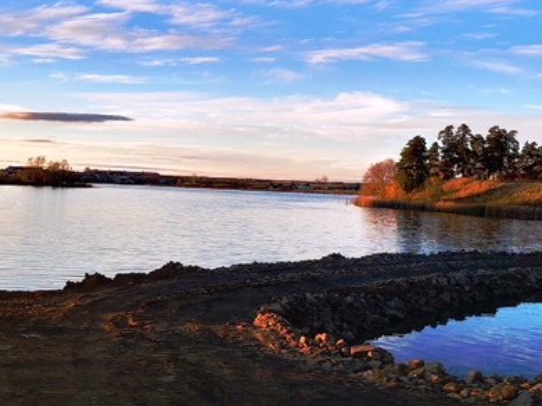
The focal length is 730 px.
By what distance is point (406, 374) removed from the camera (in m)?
12.8

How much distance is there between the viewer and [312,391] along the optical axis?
459 inches

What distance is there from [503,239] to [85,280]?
4477 centimetres

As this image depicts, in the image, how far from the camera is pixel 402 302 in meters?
25.4

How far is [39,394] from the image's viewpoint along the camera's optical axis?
10541 mm

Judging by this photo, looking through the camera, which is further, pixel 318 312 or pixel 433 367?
pixel 318 312

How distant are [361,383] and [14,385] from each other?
5.58 m

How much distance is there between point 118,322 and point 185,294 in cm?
503

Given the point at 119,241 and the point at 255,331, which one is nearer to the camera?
the point at 255,331

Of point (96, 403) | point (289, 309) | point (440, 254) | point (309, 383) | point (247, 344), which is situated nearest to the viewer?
point (96, 403)

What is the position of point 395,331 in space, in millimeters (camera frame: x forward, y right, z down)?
(22425, 3793, 3933)

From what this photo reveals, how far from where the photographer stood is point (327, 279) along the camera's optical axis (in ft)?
92.2

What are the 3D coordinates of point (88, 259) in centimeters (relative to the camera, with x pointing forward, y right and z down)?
(3644, -924, 288)

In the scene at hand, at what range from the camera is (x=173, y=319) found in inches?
719

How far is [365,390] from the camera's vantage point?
39.0 feet

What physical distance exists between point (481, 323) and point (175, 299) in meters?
10.3

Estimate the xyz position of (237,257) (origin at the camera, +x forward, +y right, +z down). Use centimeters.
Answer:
(4084, -188, 304)

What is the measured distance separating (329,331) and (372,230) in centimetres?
5208

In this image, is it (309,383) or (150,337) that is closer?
(309,383)

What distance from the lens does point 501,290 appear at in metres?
30.6

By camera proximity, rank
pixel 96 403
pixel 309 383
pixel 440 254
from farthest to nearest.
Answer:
pixel 440 254 > pixel 309 383 > pixel 96 403

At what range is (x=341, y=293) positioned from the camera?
2406 cm

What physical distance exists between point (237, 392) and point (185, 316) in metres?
7.68
